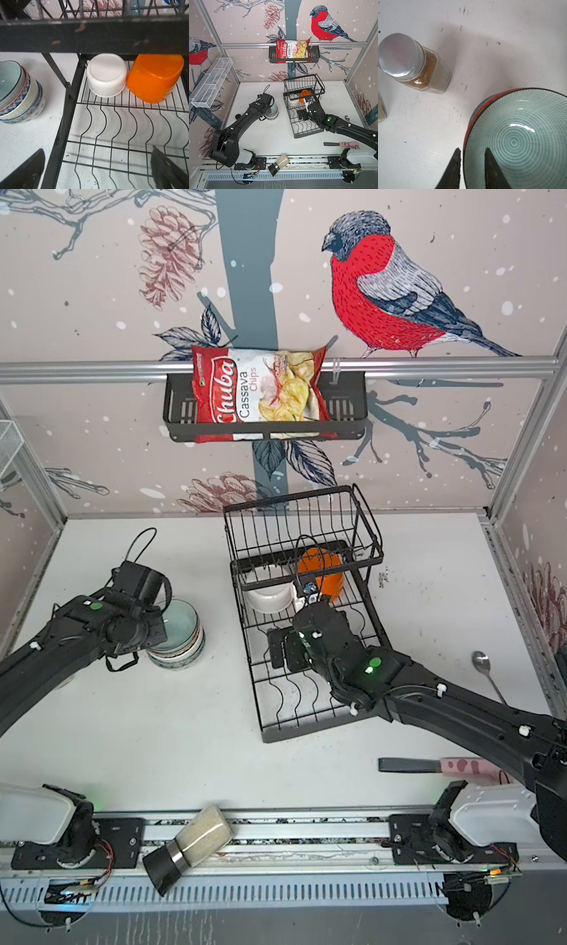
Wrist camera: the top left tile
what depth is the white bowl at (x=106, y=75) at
9.8 inches
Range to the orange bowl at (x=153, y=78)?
8.1 inches
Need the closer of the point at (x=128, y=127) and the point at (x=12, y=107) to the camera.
the point at (x=12, y=107)
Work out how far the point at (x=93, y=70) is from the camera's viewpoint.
10.2 inches
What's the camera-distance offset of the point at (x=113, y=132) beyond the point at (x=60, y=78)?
2.5 inches
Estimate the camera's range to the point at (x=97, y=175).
8.7 inches
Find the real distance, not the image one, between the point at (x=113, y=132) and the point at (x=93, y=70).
5.7 inches
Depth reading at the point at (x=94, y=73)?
10.1 inches
